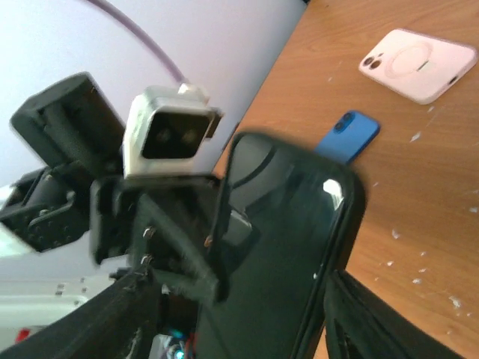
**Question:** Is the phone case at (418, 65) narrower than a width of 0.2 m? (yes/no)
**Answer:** Yes.

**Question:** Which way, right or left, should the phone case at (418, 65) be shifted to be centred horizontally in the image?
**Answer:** left

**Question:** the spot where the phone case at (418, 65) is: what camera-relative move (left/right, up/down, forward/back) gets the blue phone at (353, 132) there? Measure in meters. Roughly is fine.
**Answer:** right: 0.07, up: 0.08 and back: 0.04

